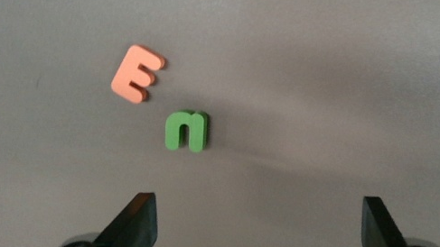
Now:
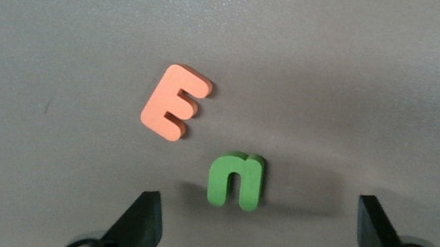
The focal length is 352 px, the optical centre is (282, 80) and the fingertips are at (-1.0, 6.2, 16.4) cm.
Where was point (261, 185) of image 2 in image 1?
[206, 133]
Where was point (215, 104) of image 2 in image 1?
[167, 74]
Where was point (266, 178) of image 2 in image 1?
[210, 128]
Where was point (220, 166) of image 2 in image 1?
[173, 120]
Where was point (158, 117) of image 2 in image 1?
[124, 86]
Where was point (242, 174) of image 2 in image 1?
[190, 125]
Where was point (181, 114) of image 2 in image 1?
[141, 82]
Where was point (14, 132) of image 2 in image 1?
[14, 103]
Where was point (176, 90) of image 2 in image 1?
[137, 65]
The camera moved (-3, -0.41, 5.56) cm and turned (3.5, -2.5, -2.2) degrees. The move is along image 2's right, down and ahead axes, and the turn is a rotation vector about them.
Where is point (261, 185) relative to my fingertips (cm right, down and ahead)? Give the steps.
Match in image 1: (206, 133)
Lens distortion: small
With the camera's turn undone = (206, 133) rotated by (-3.5, 2.5, 2.2) degrees = (219, 152)
Shift in x = 219 - 261 = -42 px
Pixels from centre = 219 - 282 = -63 px
Depth = (focal length * move right - pixels from centre * move ahead) / shift = (352 * (-3) - (-63) * 5.56) / (-42) = (-1056 - (-350.28)) / (-42) = -705.72 / (-42) = 16.8 cm
Right of the camera = (x - centre x) * depth / focal length = (261 - 282) * 16.8 / 352 = -1.0 cm
Down from the camera = (y - centre y) * depth / focal length = (185 - 80) * 16.8 / 352 = 5.0 cm
From the fingertips = (right, down, depth) - fingertips = (-1.0, 5.0, 16.8) - (-1.0, 6.2, 16.4) = (0.0, -1.2, 0.4) cm
Between the fingers? maybe
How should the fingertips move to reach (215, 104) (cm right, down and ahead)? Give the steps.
Match in image 1: (167, 74)
Lens distortion: small
With the camera's turn undone = (167, 74) rotated by (-3.5, 2.5, 2.2) degrees = (184, 91)
Shift in x = 184 - 215 = -31 px
Pixels from centre = 184 - 282 = -98 px
Depth = (focal length * move right - pixels from centre * move ahead) / shift = (352 * (-3) - (-98) * 5.56) / (-31) = (-1056 - (-544.88)) / (-31) = -511.12 / (-31) = 16.5 cm
Right of the camera = (x - centre x) * depth / focal length = (215 - 282) * 16.5 / 352 = -3.1 cm
Down from the camera = (y - centre y) * depth / focal length = (104 - 80) * 16.5 / 352 = 1.1 cm
From the fingertips = (right, down, depth) - fingertips = (-3.1, 1.1, 16.5) - (-1.0, 6.2, 16.4) = (-2.1, -5.1, 0.1) cm
Between the fingers? no
